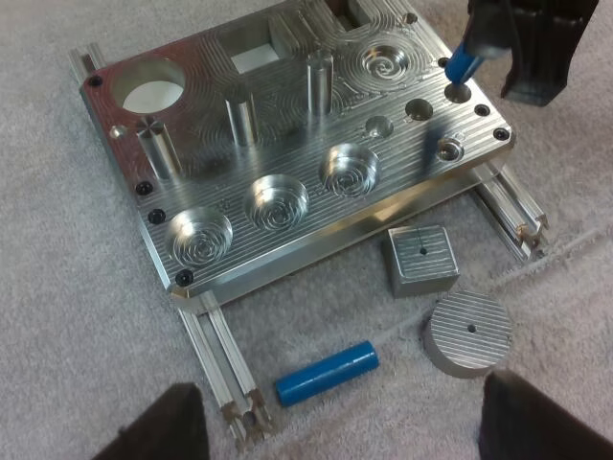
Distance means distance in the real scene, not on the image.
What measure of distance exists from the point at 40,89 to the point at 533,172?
1.286ft

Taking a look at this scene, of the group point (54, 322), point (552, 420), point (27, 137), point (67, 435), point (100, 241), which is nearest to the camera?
point (552, 420)

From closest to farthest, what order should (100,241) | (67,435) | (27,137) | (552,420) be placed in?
1. (552,420)
2. (67,435)
3. (100,241)
4. (27,137)

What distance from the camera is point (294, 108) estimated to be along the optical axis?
39.3 cm

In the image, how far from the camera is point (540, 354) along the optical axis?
380 mm

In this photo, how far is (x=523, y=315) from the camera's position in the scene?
0.392 meters

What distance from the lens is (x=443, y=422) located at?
0.361 m

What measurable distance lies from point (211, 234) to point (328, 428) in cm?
13.9

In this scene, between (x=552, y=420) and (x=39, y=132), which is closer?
(x=552, y=420)

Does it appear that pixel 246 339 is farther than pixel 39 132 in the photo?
No

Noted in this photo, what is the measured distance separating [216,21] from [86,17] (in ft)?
0.369

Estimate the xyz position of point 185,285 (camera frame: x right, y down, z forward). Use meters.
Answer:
(-0.077, 0.026, 0.338)

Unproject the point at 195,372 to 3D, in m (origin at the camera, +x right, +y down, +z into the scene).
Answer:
(-0.078, 0.084, 0.374)

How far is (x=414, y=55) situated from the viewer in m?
0.414

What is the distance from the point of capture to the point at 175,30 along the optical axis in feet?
1.645

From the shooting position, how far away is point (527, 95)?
0.248 metres

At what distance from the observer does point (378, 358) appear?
0.377 meters

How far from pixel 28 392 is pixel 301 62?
28.0 cm

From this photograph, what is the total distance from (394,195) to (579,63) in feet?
0.780

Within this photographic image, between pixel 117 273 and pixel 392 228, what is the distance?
190 millimetres

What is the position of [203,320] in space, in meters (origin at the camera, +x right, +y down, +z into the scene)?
(-0.072, 0.050, 0.367)

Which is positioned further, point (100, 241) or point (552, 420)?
point (100, 241)

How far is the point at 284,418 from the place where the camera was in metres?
0.361
